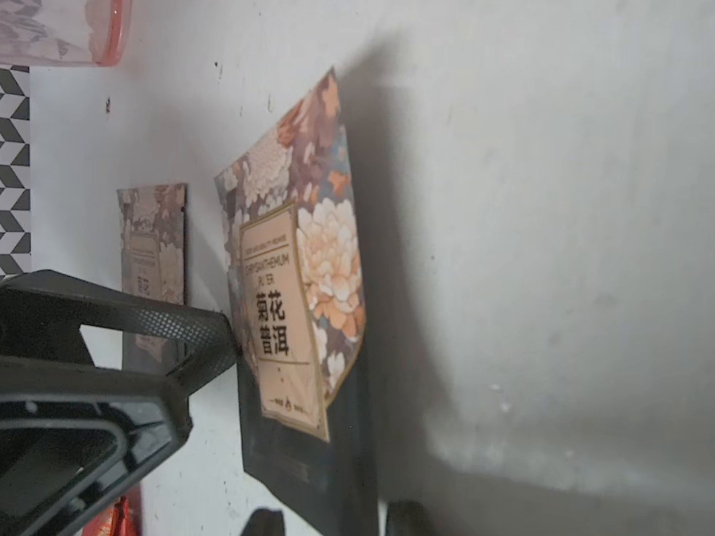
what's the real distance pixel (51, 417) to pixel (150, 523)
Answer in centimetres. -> approx 12.7 cm
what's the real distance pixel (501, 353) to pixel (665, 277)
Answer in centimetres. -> approx 2.6 cm
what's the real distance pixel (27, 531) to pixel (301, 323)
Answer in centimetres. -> approx 8.1 cm
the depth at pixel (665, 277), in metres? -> Roughly 0.066 m from the viewpoint.
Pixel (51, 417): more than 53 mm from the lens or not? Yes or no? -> Yes.
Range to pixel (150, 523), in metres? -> Roughly 0.209 m.
